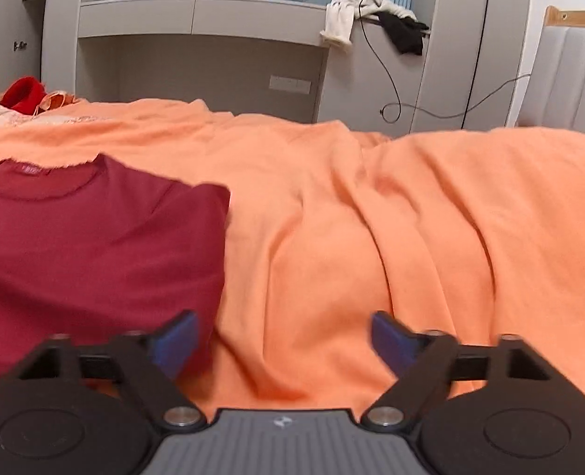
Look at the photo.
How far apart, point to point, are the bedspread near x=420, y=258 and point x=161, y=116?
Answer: 93.9 centimetres.
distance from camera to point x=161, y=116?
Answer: 94.9 centimetres.
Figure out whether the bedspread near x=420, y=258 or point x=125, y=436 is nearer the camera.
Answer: Point x=125, y=436.
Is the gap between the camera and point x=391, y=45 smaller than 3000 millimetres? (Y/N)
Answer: Y.
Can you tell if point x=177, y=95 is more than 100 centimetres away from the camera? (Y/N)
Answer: Y.
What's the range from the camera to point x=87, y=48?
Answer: 152.1 centimetres.
